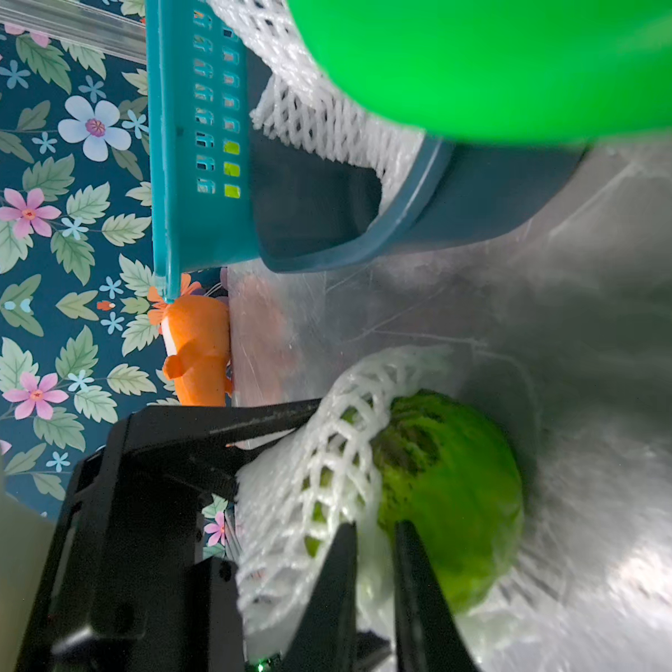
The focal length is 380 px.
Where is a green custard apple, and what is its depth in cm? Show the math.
Position in the image: (455, 494)
Edges: (389, 421), (512, 560)
Size in the image = √((512 − 389)² + (560 − 421)²) = 186 px
Physical size ≈ 5.3 cm
Depth = focal length × physical size ÷ size in the image = 380 × 5.3 ÷ 186 = 10.8 cm
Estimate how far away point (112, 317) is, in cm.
60.5
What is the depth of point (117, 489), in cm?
12.5
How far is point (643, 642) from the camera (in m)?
0.107
